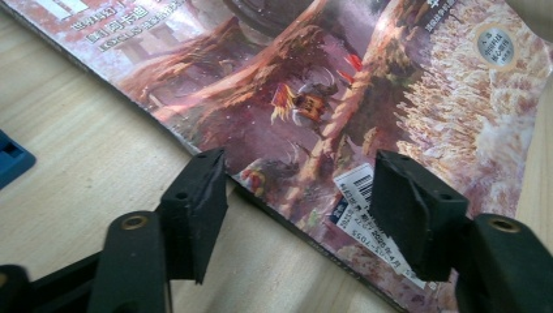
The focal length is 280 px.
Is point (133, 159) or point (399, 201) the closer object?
point (399, 201)

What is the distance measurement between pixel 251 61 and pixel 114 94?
0.063m

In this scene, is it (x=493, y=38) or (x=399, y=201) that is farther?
(x=493, y=38)

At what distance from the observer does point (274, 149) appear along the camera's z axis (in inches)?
4.52

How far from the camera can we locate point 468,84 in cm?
16.0

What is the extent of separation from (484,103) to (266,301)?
0.154 meters

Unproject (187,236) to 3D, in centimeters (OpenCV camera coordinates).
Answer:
(-2.1, 1.9, 6.7)

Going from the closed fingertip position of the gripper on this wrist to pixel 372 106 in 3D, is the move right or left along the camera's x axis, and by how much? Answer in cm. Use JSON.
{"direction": "right", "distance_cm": 3.7}

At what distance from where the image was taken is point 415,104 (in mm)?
144

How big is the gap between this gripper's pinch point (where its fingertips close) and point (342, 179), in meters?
0.017

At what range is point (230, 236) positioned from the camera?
0.330 ft

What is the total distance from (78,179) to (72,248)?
25 mm

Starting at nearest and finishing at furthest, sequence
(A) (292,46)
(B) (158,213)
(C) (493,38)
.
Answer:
(B) (158,213) < (A) (292,46) < (C) (493,38)

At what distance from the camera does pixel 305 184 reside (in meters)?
0.109

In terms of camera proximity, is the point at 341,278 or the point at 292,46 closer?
the point at 341,278

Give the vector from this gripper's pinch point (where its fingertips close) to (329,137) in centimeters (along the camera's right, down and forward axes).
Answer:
(1.3, -1.6, 1.0)

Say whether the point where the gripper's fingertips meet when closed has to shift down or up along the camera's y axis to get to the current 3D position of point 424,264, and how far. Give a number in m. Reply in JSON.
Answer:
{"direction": "down", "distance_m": 0.019}

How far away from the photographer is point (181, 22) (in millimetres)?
140

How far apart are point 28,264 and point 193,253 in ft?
0.195

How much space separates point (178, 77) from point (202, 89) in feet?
0.041

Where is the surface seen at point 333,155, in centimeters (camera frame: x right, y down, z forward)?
(2.4, 0.0, 11.9)

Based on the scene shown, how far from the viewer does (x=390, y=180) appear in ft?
0.276

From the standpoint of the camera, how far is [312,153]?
117mm

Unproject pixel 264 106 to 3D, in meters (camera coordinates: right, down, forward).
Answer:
(-0.005, -0.022, 0.125)

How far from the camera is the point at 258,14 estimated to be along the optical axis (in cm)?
15.2

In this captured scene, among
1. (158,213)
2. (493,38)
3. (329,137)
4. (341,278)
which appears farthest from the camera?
(493,38)

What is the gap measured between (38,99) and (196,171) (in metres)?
0.086
